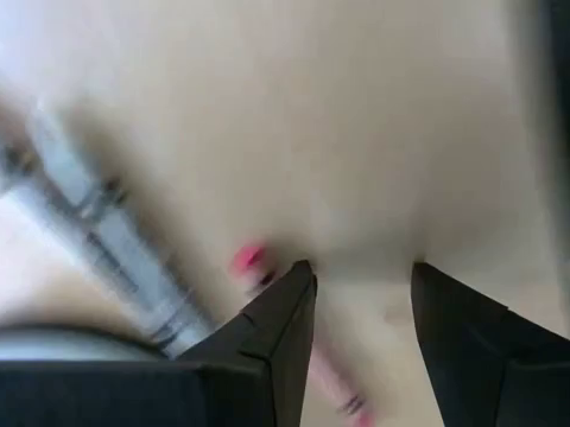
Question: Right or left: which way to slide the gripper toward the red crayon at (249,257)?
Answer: left

